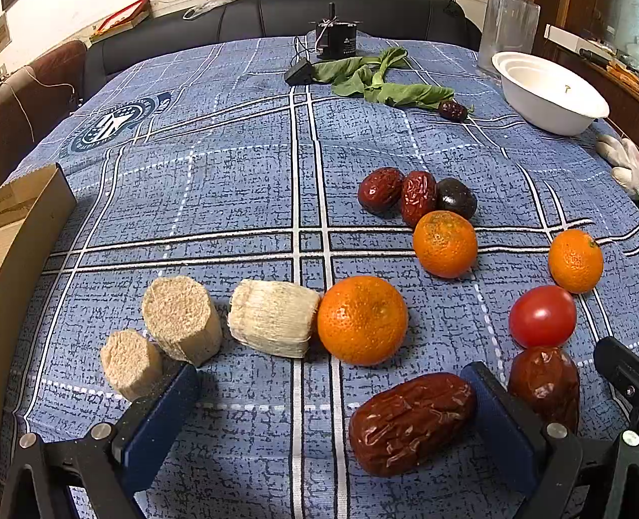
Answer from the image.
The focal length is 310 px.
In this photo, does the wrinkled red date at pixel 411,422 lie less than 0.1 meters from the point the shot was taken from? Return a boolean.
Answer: true
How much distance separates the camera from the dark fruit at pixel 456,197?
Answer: about 0.149 meters
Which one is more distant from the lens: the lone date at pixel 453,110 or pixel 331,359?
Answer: the lone date at pixel 453,110
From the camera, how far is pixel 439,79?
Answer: about 0.319 meters
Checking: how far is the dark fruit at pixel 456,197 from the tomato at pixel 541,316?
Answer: about 0.077 meters
